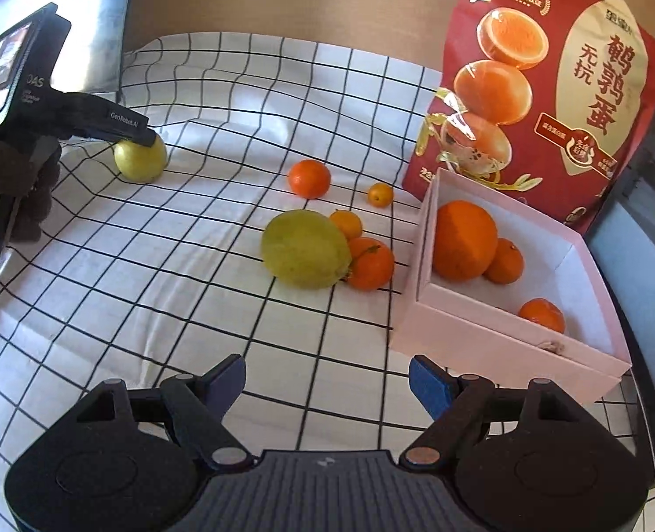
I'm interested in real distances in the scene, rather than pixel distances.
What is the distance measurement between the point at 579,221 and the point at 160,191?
20.01 inches

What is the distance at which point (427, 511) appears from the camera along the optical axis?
0.04 meters

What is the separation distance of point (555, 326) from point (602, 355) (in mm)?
54

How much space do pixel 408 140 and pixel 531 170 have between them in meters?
0.18

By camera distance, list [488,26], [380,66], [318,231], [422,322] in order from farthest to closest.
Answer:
1. [380,66]
2. [488,26]
3. [318,231]
4. [422,322]

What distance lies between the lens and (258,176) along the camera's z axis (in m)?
0.39

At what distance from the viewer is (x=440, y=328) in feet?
0.67

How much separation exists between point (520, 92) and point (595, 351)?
26.4 centimetres

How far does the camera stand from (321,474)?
0.05m

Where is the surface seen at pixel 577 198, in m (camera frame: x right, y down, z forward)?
(0.293, -0.083, 0.297)

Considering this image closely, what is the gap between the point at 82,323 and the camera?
0.20 meters

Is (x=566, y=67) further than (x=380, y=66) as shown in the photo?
No

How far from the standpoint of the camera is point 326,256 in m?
0.22

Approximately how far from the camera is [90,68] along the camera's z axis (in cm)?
27.6

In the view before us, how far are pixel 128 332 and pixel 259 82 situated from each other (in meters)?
0.35

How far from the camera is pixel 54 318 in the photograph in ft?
0.62

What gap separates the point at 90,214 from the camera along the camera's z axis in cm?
28.4

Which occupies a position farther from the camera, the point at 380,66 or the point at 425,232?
the point at 380,66

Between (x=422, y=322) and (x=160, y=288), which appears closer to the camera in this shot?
(x=422, y=322)

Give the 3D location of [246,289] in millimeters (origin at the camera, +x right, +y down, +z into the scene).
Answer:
(-64, 18, 252)

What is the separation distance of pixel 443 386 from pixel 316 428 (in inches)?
4.51

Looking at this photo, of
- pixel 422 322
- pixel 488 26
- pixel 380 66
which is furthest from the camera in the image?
pixel 380 66

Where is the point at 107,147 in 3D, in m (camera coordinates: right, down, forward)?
(-0.289, -0.160, 0.341)
